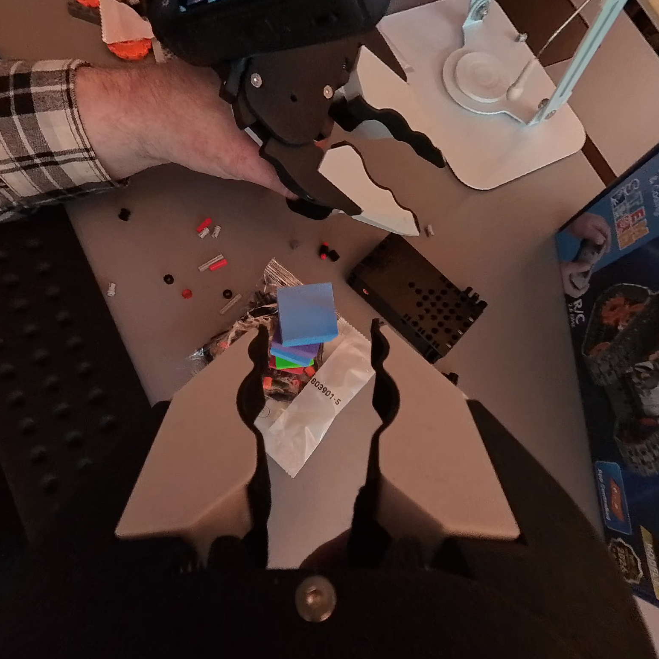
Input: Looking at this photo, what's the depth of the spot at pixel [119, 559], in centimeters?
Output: approximately 5.3 cm
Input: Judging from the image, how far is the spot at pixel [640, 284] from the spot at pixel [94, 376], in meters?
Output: approximately 0.407 m
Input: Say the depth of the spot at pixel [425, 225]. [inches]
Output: approximately 13.6 in
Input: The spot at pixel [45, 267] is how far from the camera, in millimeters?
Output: approximately 260 mm
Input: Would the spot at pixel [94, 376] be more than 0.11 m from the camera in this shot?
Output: yes
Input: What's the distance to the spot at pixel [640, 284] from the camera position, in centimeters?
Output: approximately 26.6 cm
